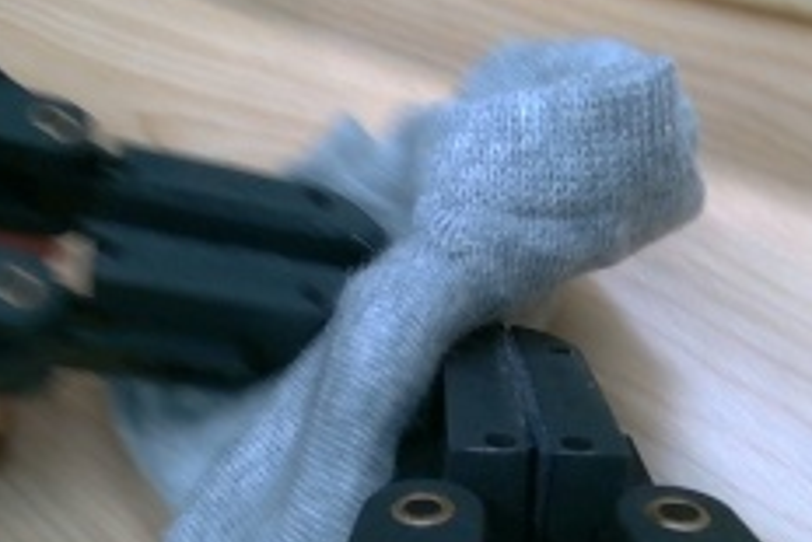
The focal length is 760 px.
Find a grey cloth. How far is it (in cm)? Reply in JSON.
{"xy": [523, 180], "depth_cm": 8.2}
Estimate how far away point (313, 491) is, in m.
0.091
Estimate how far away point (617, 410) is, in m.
0.120
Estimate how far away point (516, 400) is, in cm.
8.2
